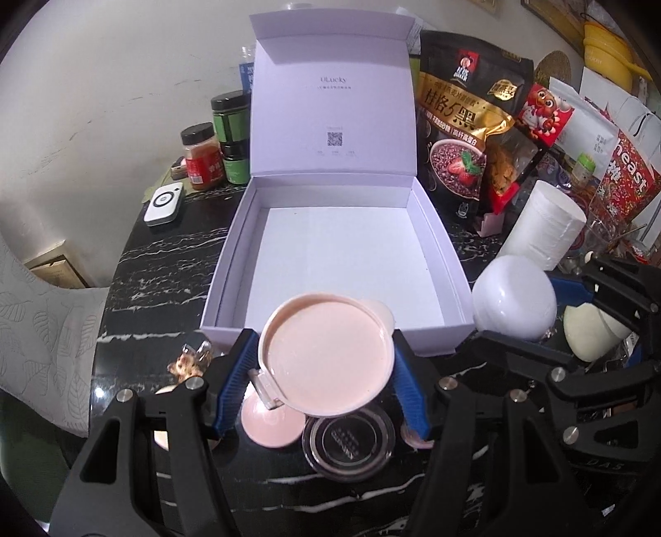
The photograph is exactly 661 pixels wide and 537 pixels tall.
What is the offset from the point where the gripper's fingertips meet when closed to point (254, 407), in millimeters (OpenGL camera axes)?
(-52, -74, -37)

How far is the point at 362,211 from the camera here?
0.348 m

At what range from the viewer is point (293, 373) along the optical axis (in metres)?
0.097

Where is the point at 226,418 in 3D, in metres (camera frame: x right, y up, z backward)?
(-0.032, -0.051, -0.068)

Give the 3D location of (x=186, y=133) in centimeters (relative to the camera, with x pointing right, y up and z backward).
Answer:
(-22.1, 21.4, -33.0)

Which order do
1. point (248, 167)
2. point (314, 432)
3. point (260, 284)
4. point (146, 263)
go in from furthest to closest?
point (248, 167) → point (146, 263) → point (260, 284) → point (314, 432)

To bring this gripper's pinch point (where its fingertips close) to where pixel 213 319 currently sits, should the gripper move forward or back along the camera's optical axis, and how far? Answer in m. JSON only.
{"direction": "forward", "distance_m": 0.063}

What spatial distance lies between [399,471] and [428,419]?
0.487ft

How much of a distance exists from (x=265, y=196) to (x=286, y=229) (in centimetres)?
6.1

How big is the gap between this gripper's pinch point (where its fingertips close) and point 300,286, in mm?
139

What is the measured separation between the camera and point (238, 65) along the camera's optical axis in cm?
35.4

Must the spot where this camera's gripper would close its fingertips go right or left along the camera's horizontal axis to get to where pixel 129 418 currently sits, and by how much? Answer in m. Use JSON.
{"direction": "left", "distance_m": 0.059}

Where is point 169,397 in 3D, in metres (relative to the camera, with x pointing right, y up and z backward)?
(-0.050, -0.044, -0.064)

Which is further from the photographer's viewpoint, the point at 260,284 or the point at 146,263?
the point at 146,263

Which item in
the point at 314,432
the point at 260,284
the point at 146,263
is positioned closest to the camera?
the point at 314,432

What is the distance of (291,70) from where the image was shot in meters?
0.273

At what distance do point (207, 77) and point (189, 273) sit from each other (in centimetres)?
38.6

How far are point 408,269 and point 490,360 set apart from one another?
0.191 metres

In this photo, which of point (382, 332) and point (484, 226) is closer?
point (382, 332)

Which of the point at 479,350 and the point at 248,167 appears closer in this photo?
the point at 479,350

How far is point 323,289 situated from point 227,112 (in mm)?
288

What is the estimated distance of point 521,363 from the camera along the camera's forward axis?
7.7cm

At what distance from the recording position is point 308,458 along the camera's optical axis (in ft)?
0.451

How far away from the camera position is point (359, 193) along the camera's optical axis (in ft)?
1.109

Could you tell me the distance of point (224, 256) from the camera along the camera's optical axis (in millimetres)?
230

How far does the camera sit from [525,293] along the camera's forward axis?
0.091 meters

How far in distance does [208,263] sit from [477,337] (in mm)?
291
